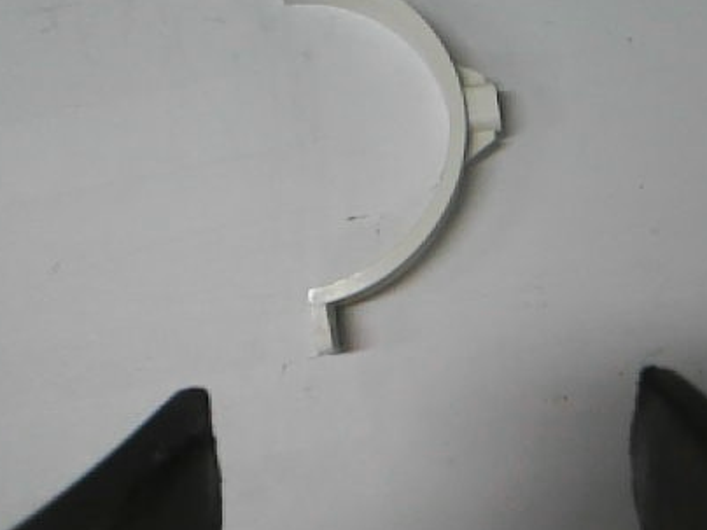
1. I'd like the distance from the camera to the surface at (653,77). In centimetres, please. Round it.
30
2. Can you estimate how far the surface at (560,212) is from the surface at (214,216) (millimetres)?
124
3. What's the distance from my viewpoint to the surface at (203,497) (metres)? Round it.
0.11
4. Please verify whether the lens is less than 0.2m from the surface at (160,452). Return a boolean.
True
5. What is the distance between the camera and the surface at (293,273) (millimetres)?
308
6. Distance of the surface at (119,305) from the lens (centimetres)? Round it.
32
